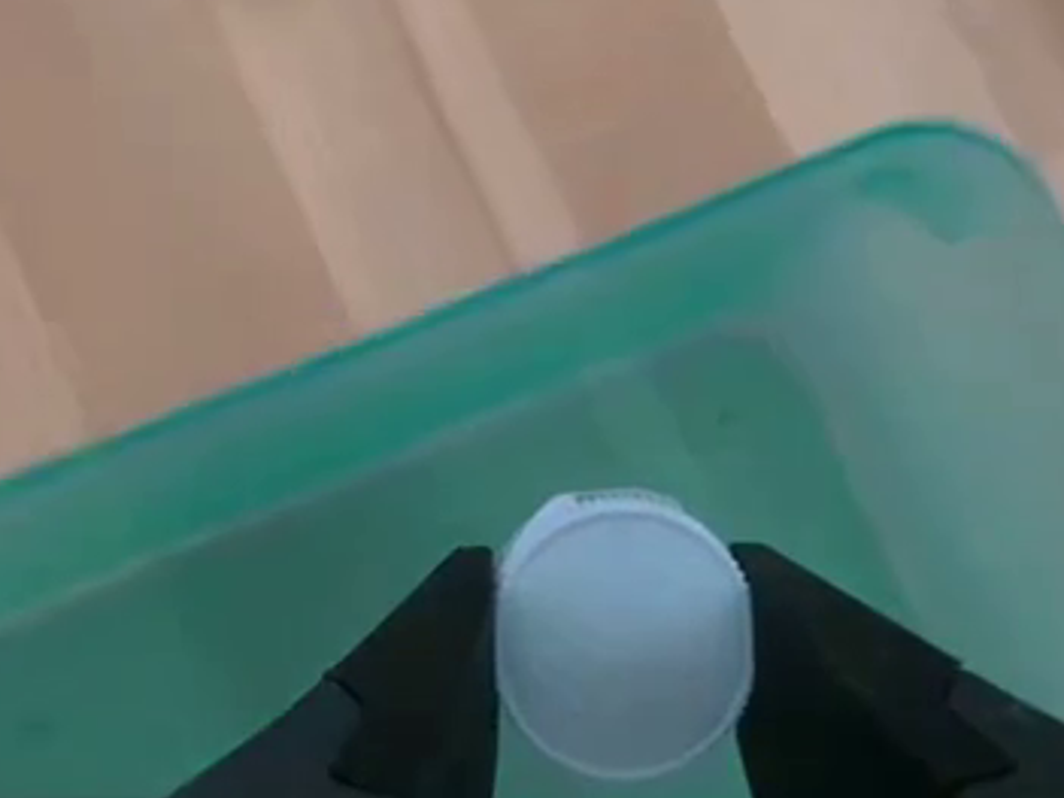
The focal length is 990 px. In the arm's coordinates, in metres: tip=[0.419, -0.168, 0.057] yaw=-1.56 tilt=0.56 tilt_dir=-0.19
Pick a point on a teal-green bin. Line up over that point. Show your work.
Teal-green bin: at (989, 405)
Spot straight below the gripper: (626, 599)
Gap right in the picture ≈ 0.089 m
Gap up in the picture ≈ 0.040 m
Picture right, in the arm's axes = (cos(yaw), sin(yaw)) = (cos(-1.56), sin(-1.56)) = (0.011, -1.000)
Picture up, in the arm's axes = (-sin(yaw), cos(yaw)) = (1.000, 0.011)
Move = gap right × picture right + gap up × picture up = 0.089 × (0.011, -1.000) + 0.040 × (1.000, 0.011) = (0.041, -0.089) m
New position = tip + move = (0.419, -0.168) + (0.041, -0.089) = (0.460, -0.257) m
Length of the move = √(0.041² + (-0.089)²) = 0.098 m
Lined up before moving (within 0.02 m)? 0.098 ≥ 0.02, so no
